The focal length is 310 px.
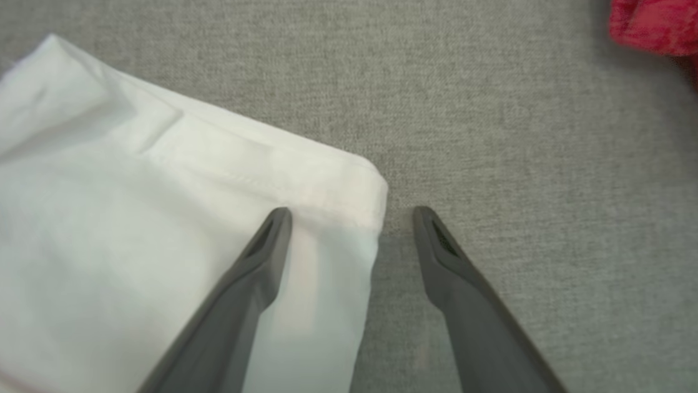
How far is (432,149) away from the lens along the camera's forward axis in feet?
0.343

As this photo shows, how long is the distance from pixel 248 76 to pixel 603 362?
15.5 cm

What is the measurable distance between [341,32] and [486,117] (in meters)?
0.058

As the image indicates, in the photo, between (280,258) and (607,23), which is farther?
(607,23)

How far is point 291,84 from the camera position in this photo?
4.05 inches

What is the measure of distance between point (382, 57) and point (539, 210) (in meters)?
0.075

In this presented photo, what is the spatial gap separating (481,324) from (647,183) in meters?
0.096

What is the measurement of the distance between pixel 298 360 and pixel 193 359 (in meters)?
0.046

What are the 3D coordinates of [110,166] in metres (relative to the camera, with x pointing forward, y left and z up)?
(0.095, 0.076, 0.010)

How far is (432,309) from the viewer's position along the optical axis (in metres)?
0.101

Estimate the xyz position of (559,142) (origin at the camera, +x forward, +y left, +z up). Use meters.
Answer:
(0.109, -0.074, 0.019)

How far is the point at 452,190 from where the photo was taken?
0.104 metres

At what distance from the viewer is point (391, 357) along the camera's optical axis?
0.325ft

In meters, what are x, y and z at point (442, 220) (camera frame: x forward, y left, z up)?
(0.103, -0.031, -0.008)

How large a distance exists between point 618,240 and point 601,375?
1.83 inches

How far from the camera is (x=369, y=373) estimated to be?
0.322ft

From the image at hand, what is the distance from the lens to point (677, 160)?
4.46 inches

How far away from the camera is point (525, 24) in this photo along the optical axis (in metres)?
0.113

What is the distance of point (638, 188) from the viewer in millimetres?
111
